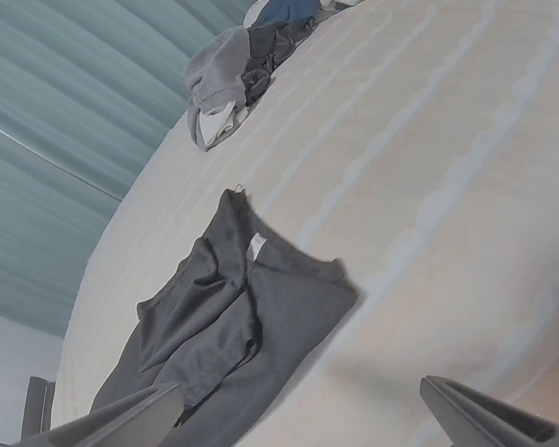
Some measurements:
The camera is separated from point (250,270) by 20.9 cm.
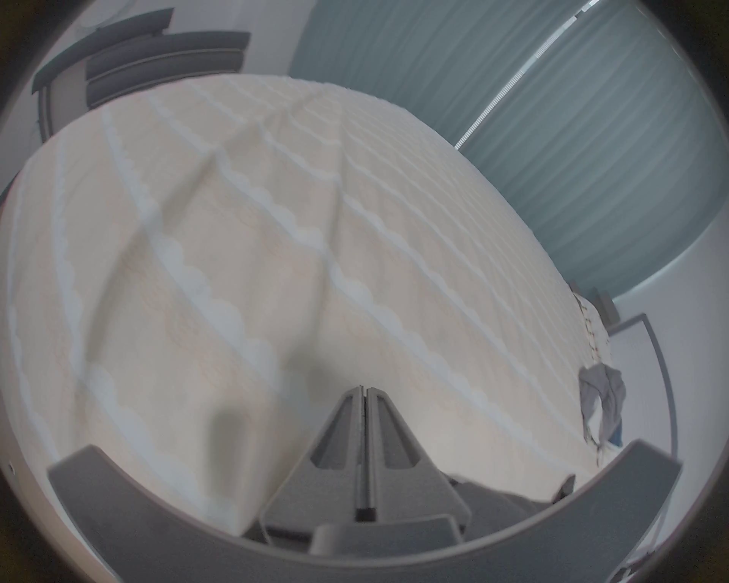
The camera is separated from point (303,361) by 10.0 cm.
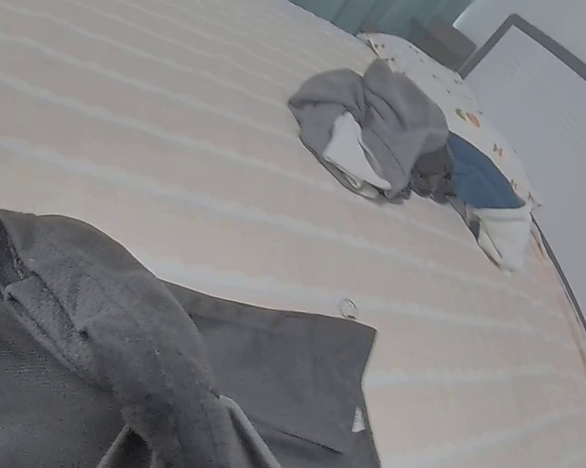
The camera is separated from point (307,374) by 26.5 cm.
